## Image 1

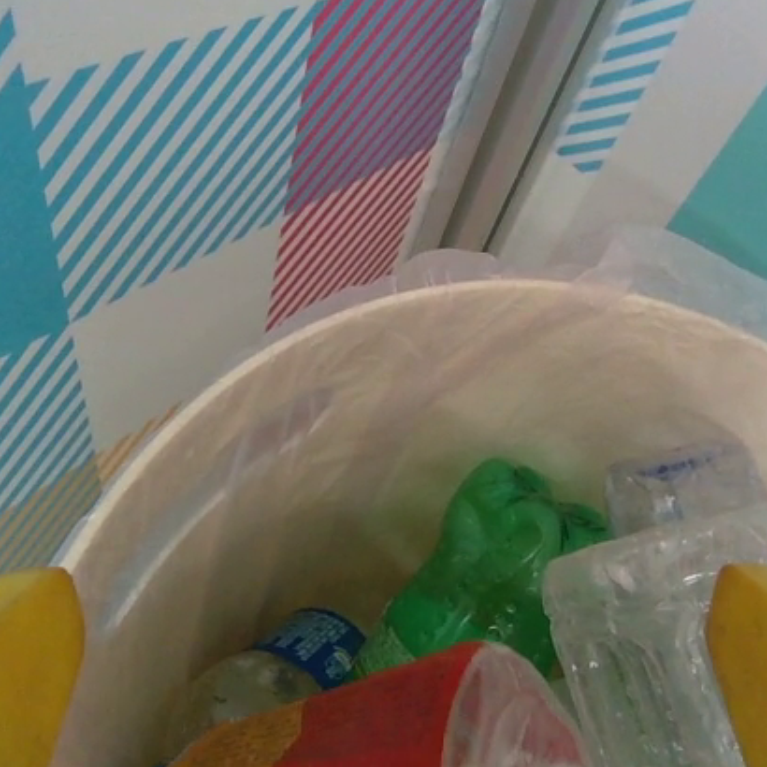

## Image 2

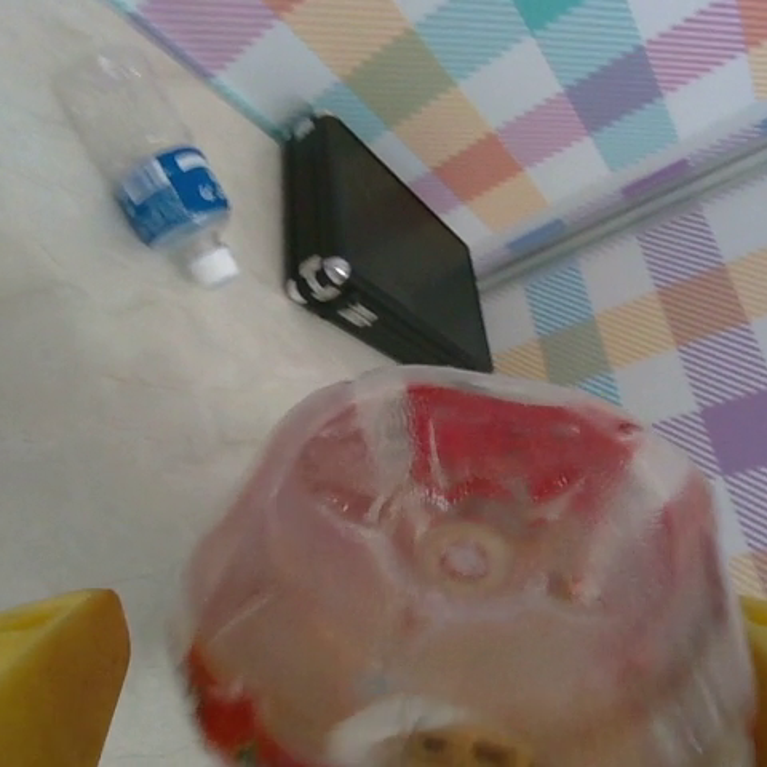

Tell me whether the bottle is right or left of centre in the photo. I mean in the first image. right
